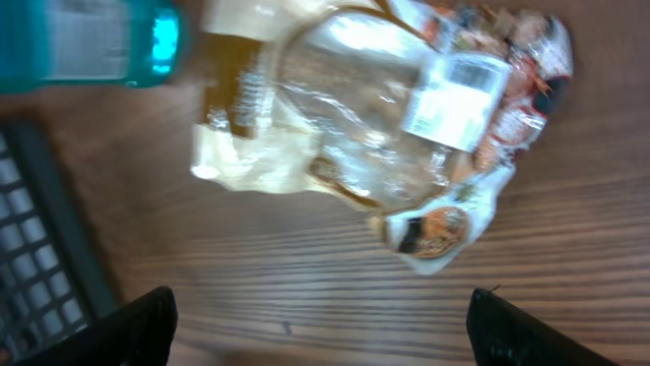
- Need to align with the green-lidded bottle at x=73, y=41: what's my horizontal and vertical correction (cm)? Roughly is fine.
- Jog 17 centimetres left and 7 centimetres up.
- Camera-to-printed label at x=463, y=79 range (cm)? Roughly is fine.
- 18 centimetres from the camera.
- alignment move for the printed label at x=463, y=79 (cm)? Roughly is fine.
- That's 8 centimetres right and 5 centimetres up.
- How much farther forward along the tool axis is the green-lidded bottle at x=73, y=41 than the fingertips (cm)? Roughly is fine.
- Looks like 17 centimetres.
